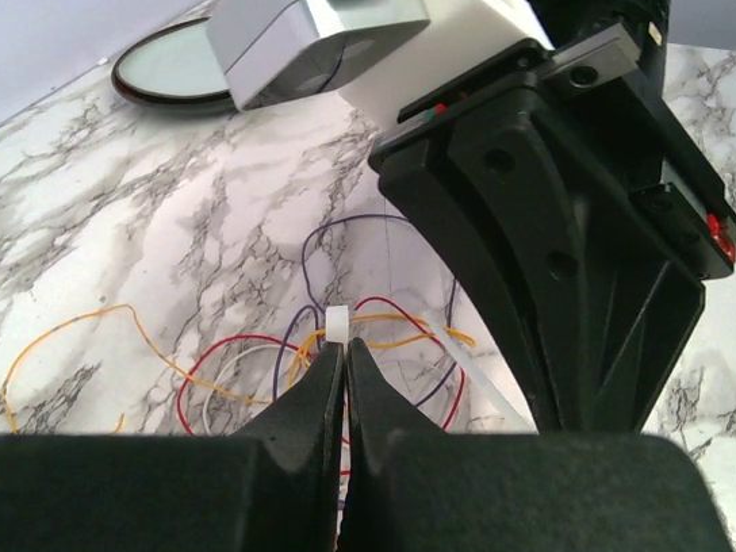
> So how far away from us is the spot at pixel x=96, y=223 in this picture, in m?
Approx. 0.413 m.
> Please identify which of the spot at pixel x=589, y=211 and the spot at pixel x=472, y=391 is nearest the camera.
The spot at pixel x=589, y=211.
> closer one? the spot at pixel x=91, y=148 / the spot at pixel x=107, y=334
The spot at pixel x=107, y=334.
